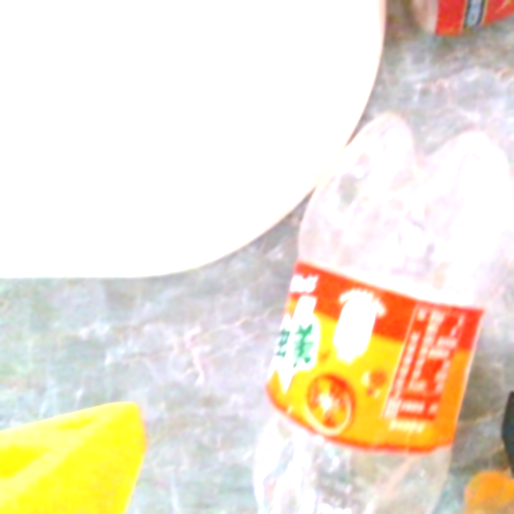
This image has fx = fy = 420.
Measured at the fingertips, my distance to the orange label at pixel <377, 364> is two centimetres.
